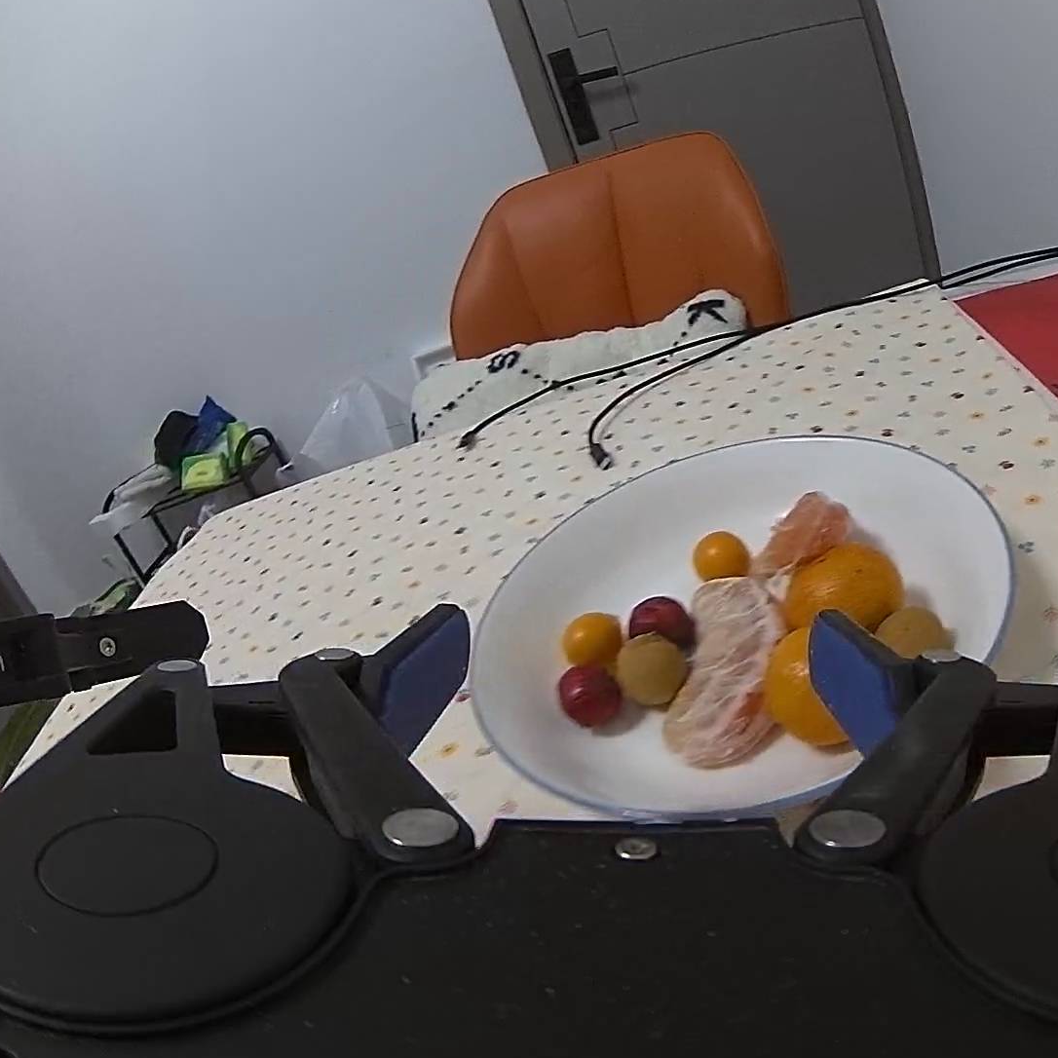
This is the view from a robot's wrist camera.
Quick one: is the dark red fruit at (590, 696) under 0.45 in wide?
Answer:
No
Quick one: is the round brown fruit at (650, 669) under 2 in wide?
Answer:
Yes
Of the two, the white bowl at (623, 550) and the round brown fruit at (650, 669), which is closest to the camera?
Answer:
The round brown fruit
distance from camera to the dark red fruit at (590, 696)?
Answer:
25.3 cm
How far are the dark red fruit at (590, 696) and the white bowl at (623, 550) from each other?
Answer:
9.1 cm
